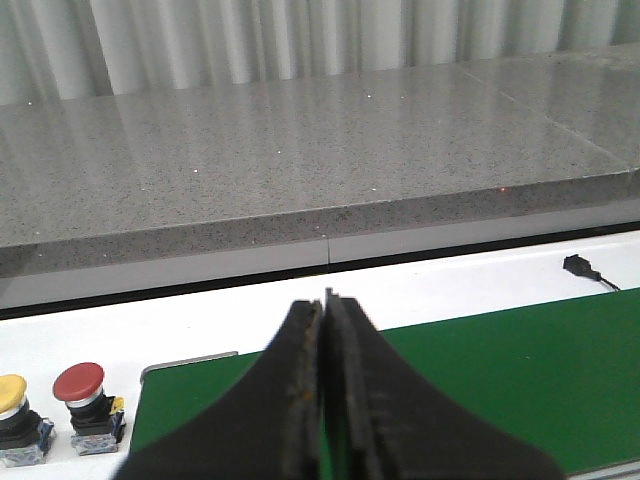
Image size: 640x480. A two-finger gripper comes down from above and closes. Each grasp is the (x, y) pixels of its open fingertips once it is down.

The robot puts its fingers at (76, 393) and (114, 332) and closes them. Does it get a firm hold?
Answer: No

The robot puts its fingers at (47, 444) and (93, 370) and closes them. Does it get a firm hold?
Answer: Yes

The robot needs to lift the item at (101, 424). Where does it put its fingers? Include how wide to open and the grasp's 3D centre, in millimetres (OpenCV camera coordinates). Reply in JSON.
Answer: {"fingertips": [[55, 443], [108, 370]], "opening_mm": 74, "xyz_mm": [-198, 156, 413]}

